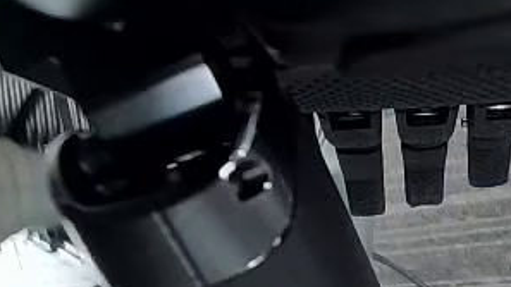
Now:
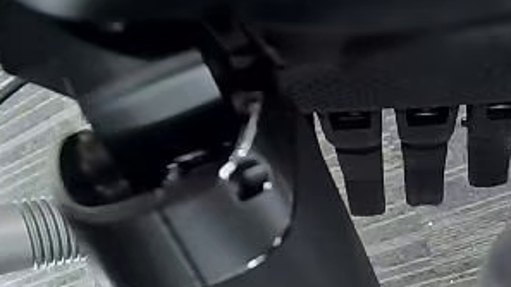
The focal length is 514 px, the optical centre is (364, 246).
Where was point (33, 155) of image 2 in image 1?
hidden
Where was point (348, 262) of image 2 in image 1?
on the gripper
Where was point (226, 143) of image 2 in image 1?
on the gripper
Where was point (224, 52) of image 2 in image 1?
on the gripper
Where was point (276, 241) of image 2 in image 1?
on the gripper
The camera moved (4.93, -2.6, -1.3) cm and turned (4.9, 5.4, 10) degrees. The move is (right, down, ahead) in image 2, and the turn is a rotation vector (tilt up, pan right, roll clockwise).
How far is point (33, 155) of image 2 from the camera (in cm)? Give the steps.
Match in image 1: hidden, so can't triangulate
Estimated depth ≈ 75.8 cm
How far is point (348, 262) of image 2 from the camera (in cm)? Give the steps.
Match in image 1: it moves with the camera, so can't triangulate
Estimated depth ≈ 6.7 cm
